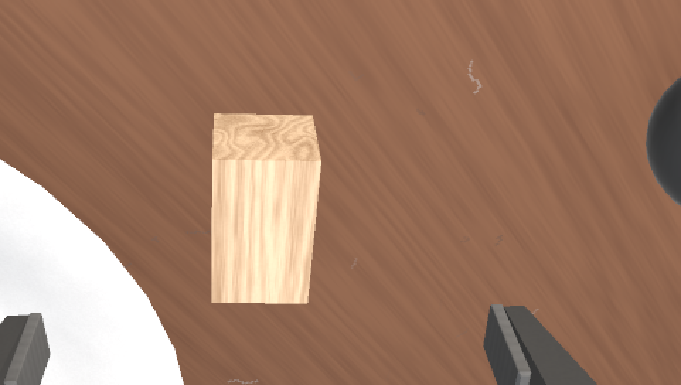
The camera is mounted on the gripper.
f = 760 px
**Question:** please estimate depth for pixel (644, 167)
Reply in plain English.
**Answer:** The camera depth at pixel (644, 167) is 22.7 cm.

**Question:** What depth would a depth sensor at the camera report for the block at (264, 207)? Reply in plain English.
**Answer:** Relative to the camera, the block at (264, 207) sits at a depth of 19.0 cm.

**Question:** Estimate the true distance between the block at (264, 207) and pixel (445, 68). Reply in plain English.
**Answer:** The block at (264, 207) and pixel (445, 68) are 6.0 cm apart.

